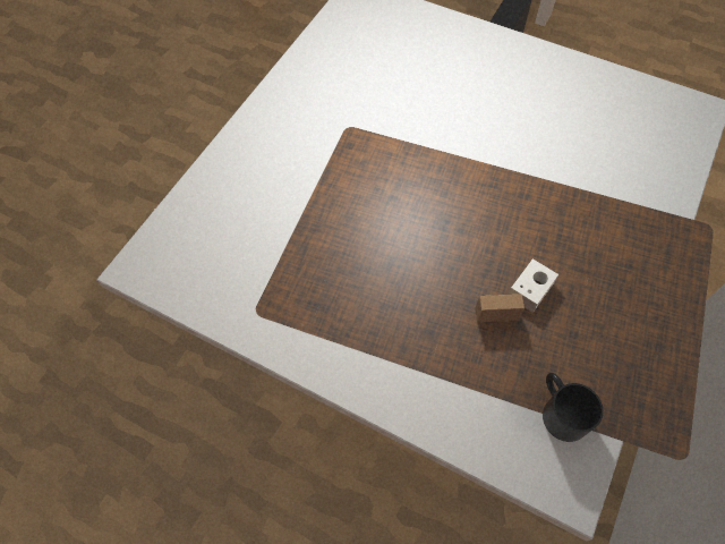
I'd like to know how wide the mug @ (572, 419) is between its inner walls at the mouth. 0.065 m
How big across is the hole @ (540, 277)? 0.025 m
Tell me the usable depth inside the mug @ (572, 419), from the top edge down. 0.053 m
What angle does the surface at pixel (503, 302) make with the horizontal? 0 deg
